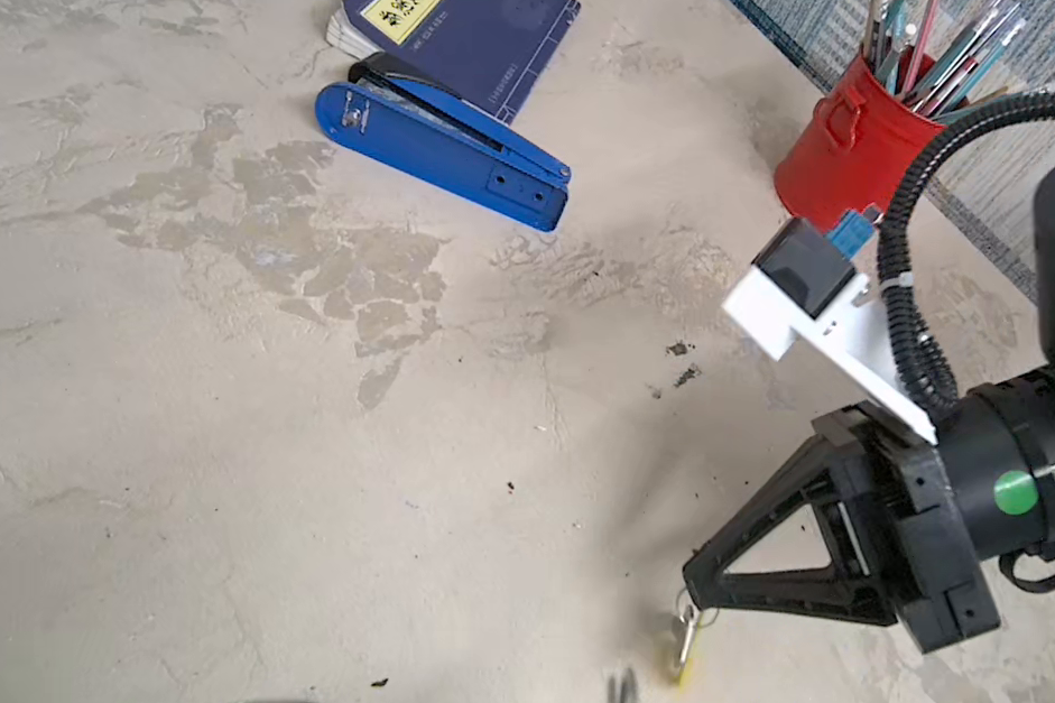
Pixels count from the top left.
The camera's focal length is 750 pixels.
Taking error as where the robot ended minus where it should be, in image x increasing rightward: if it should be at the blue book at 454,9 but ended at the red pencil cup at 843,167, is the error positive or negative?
positive
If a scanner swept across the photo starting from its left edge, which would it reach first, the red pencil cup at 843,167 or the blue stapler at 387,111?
the blue stapler
